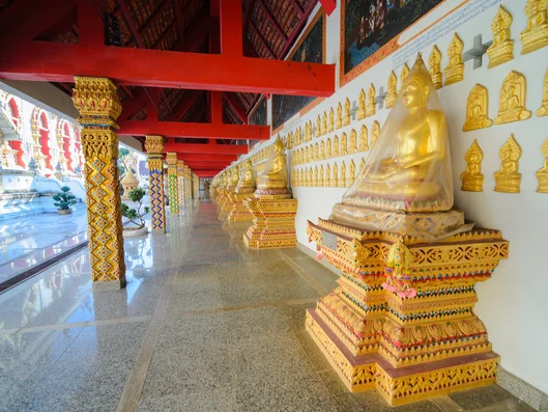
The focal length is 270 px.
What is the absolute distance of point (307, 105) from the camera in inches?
202

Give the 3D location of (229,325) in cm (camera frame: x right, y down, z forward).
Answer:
(-41, 111, 253)

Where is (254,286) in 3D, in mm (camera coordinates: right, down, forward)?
(-248, 1036, 3467)

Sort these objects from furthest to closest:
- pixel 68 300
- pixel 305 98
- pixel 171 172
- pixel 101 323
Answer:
pixel 171 172 → pixel 305 98 → pixel 68 300 → pixel 101 323

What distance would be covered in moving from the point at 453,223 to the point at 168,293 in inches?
121

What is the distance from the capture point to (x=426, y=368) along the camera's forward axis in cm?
166

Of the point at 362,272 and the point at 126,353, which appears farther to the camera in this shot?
the point at 126,353

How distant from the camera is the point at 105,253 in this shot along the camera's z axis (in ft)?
11.4

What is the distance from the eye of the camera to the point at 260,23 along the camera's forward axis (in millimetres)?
6833

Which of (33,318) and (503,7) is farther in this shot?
(33,318)

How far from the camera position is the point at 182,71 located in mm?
3265

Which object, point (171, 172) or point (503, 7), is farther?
point (171, 172)

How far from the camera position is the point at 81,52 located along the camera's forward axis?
3.03 meters

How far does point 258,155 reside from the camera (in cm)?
954

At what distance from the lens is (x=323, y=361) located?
2.00m

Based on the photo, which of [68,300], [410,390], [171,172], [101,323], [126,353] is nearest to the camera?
[410,390]

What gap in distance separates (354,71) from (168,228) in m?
6.74

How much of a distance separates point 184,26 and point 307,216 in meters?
6.29

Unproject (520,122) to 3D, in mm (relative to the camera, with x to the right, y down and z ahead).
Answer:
(1501, -504, 1609)

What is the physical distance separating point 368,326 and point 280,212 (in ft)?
12.7

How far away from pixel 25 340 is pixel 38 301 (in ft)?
3.30

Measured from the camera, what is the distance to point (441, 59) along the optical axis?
2.15 metres

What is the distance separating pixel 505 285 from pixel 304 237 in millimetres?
3755
